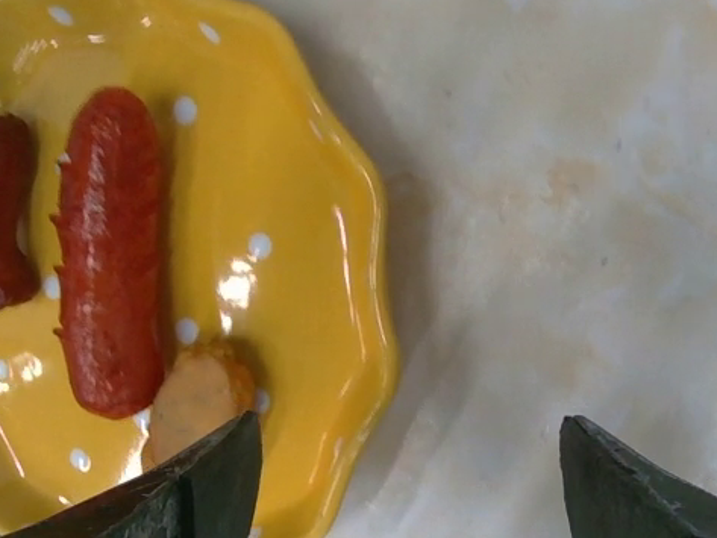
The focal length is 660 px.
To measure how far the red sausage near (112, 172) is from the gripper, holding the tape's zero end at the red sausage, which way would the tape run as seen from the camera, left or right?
right

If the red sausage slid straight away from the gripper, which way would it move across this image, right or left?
left

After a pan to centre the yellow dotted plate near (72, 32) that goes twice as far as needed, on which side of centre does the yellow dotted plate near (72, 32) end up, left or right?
right

